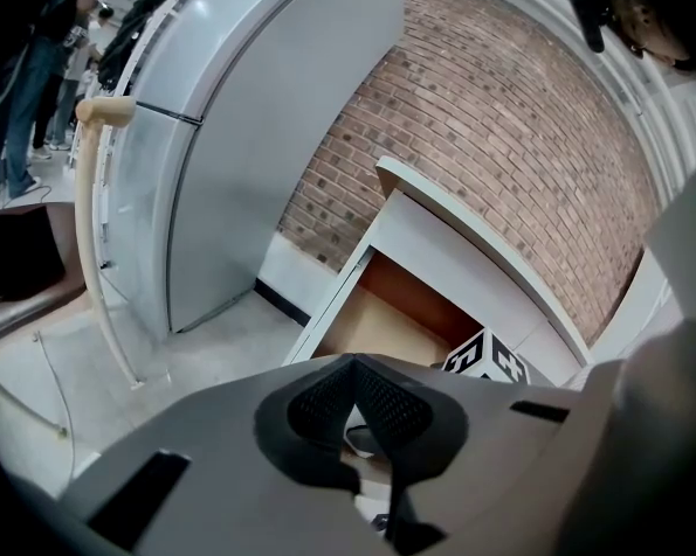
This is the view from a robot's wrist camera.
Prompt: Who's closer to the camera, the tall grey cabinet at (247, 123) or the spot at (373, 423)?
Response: spot at (373, 423)

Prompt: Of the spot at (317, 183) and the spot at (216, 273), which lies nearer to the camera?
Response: spot at (216, 273)

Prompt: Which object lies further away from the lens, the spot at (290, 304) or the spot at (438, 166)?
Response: spot at (290, 304)

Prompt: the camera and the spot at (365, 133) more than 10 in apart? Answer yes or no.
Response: yes

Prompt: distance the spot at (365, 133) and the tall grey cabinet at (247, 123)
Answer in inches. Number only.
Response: 20.1

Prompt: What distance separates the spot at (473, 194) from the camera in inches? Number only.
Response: 23.7

